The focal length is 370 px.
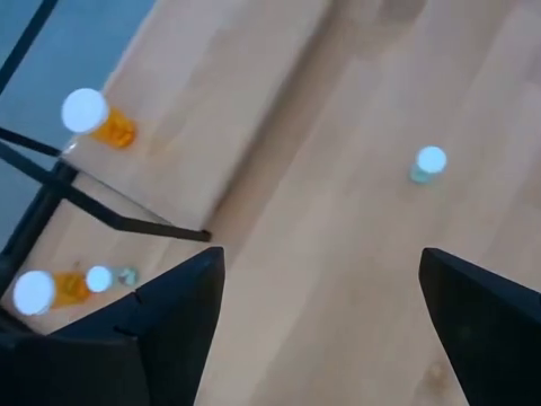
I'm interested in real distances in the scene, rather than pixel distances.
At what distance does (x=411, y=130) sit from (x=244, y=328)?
0.977 feet

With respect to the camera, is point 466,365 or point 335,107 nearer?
point 466,365

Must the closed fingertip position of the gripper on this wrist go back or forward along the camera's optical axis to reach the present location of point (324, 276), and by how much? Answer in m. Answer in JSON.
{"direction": "forward", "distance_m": 0.297}

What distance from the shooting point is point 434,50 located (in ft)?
1.396

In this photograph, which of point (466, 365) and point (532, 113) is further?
point (532, 113)

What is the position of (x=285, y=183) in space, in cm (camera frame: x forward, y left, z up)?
(43.3, -1.9, 2.3)

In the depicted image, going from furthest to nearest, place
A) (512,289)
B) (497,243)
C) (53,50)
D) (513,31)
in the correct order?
(53,50) → (513,31) → (497,243) → (512,289)

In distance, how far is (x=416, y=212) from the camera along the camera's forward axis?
39.8 cm

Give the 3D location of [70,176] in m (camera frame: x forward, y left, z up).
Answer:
(0.483, 0.259, 0.034)

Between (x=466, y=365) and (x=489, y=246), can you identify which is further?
(x=489, y=246)

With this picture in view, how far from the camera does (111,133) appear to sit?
401 mm

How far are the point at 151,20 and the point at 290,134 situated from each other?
0.220 m

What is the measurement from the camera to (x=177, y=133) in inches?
16.56

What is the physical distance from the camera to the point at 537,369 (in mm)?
59

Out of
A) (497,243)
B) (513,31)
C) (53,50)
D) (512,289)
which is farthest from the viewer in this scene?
(53,50)

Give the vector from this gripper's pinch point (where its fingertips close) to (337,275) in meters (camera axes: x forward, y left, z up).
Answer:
(0.294, -0.060, -0.061)

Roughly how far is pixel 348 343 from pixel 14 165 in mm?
349

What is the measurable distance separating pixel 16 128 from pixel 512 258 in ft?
5.940

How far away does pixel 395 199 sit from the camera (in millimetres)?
405

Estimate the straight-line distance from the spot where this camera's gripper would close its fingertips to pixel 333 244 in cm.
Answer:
30.7

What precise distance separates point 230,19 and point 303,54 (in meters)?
0.099

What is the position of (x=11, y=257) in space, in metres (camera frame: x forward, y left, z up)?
(0.462, 0.320, -0.068)

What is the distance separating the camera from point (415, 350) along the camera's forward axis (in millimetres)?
374

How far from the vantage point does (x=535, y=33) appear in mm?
406

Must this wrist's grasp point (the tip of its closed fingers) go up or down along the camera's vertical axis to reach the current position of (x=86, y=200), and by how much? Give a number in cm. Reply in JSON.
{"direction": "up", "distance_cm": 2.2}

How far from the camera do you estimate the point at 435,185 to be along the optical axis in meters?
0.399

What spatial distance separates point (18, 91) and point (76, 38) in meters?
0.332
